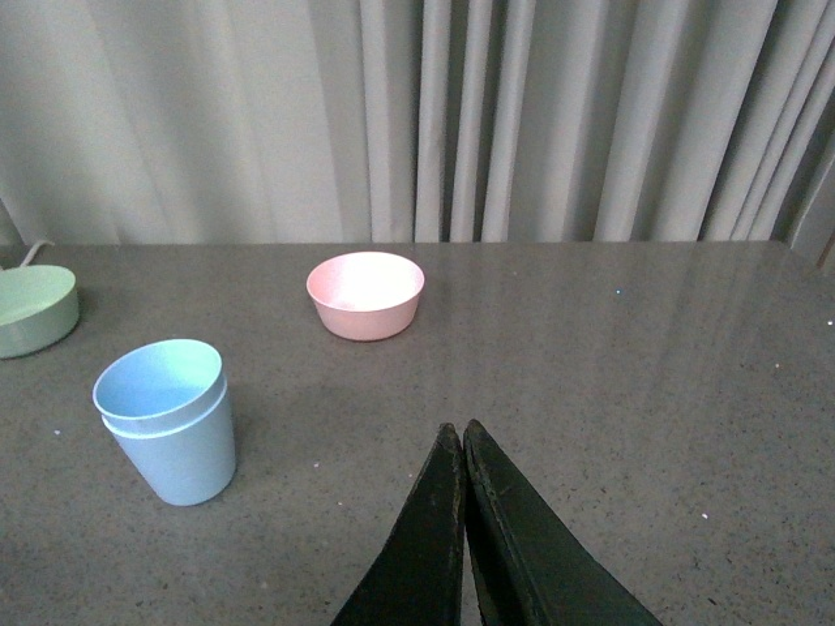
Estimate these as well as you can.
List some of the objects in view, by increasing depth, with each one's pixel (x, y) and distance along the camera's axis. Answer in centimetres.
- light blue cup: [166, 403]; 37.2 cm
- light green bowl: [38, 304]; 56.3 cm
- pink bowl: [358, 295]; 58.3 cm
- white curtain: [121, 120]; 62.5 cm

